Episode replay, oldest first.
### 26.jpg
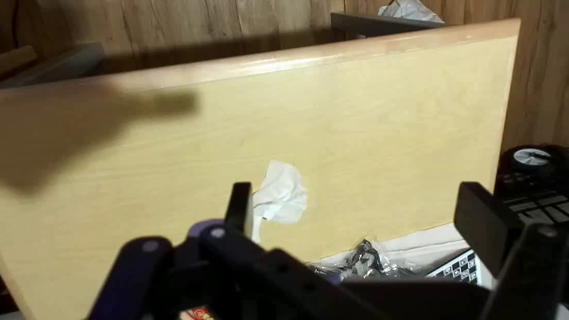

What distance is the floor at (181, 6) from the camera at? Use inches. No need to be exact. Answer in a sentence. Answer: From the viewpoint of this photo, the floor at (181, 6) is 49 inches away.
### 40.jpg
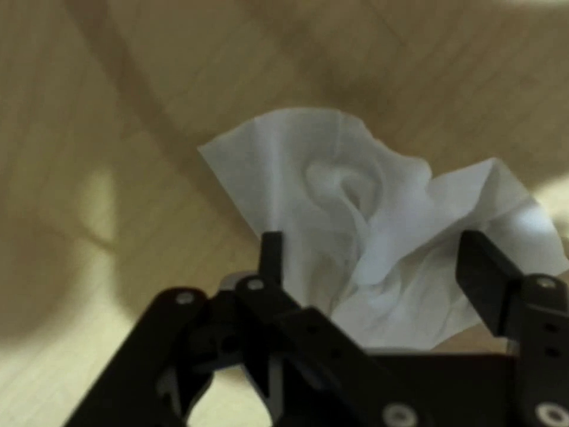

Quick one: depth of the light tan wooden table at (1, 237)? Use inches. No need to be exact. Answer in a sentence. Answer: The camera depth at the light tan wooden table at (1, 237) is 8 inches.
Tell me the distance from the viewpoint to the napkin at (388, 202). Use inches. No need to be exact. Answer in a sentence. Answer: From the lens, the napkin at (388, 202) is about 6 inches away.
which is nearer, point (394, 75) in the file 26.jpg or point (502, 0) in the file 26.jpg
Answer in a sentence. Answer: Looking at point (394, 75) in the file 26.jpg and point (502, 0) in the file 26.jpg, what sits nearer the lens is point (394, 75) in the file 26.jpg.
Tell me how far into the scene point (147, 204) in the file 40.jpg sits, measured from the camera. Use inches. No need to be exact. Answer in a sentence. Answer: From where the picture was taken, point (147, 204) in the file 40.jpg is about 7 inches away.
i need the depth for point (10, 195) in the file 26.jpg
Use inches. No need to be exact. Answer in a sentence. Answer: From the lens, point (10, 195) in the file 26.jpg is about 22 inches away.
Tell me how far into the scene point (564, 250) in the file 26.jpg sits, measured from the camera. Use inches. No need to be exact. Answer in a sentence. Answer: The distance from the camera to point (564, 250) in the file 26.jpg comes out to 4 inches.
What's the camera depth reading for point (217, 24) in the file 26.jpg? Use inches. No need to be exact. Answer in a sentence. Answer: The camera is separated from point (217, 24) in the file 26.jpg by 51 inches.
